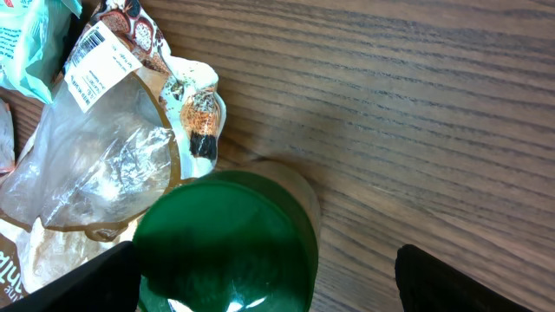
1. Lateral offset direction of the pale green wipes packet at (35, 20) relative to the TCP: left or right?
left
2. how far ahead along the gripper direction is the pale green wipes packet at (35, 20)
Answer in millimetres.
102mm
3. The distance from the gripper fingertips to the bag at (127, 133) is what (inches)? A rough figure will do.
4in
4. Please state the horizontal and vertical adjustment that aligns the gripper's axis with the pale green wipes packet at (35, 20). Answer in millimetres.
left by 135mm; up by 75mm
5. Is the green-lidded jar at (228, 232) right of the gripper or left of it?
left
